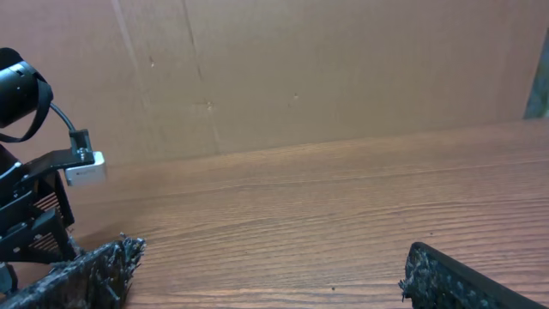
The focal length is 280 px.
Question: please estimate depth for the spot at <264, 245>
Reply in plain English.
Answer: The photo places the spot at <264, 245> at a depth of 36 cm.

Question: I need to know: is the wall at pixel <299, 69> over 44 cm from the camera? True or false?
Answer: True.

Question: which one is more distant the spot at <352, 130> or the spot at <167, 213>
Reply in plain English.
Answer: Between the spot at <352, 130> and the spot at <167, 213>, the object deeper in the scene is the spot at <352, 130>.

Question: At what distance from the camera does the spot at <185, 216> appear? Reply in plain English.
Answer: The scene depth at the spot at <185, 216> is 45 cm.

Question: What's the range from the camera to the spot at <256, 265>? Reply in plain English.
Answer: The distance between the lens and the spot at <256, 265> is 33 cm.

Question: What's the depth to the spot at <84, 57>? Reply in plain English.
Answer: From the lens, the spot at <84, 57> is about 59 cm away.

